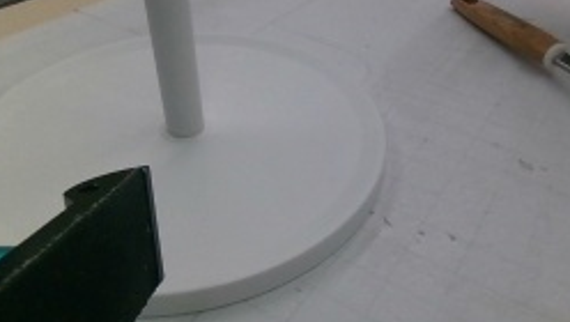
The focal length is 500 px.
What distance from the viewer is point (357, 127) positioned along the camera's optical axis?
27.0 centimetres

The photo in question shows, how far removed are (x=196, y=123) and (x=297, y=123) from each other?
0.053 m

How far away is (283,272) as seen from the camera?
0.667ft

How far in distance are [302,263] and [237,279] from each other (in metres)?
0.028

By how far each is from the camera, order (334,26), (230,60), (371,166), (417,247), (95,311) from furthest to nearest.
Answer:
(334,26) → (230,60) → (371,166) → (417,247) → (95,311)

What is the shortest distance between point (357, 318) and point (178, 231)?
0.083m

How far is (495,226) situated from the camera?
0.227 metres

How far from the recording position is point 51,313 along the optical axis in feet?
0.226

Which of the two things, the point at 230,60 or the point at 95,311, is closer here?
the point at 95,311

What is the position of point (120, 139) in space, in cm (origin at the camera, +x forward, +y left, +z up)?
(26.3, 8.1, 1.1)

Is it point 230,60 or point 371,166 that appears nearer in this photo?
point 371,166

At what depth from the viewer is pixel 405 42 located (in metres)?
0.368

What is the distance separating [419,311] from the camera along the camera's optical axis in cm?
19.4

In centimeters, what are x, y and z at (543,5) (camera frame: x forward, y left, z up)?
(43.0, -23.7, 14.2)

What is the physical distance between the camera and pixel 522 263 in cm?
21.0

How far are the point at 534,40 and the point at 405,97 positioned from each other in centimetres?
11.1

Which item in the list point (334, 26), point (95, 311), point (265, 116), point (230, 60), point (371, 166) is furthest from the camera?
point (334, 26)

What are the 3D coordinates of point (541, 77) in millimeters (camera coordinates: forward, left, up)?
(333, -181, 59)

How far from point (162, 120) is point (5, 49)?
15.2 centimetres

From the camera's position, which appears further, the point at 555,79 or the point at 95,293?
the point at 555,79

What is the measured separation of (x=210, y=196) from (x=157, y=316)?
0.057 m

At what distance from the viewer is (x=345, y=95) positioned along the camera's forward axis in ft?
0.963

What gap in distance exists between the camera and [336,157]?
0.251m
